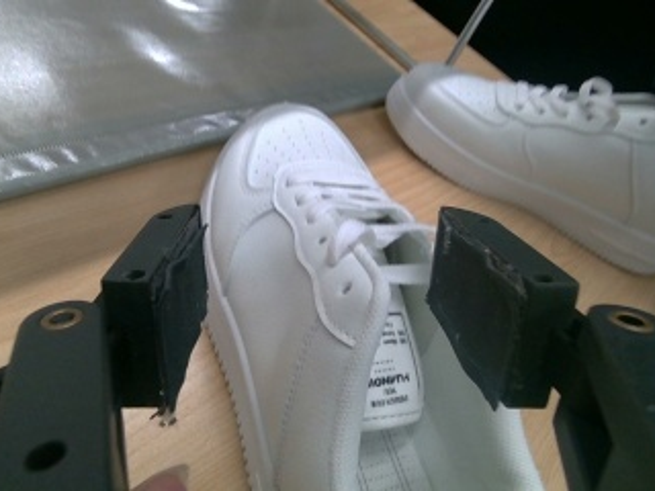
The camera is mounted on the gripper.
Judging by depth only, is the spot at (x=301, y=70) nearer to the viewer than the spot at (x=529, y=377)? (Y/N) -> N
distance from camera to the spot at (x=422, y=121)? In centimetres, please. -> 37.1 cm
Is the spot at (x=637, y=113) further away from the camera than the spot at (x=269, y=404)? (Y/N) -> Y
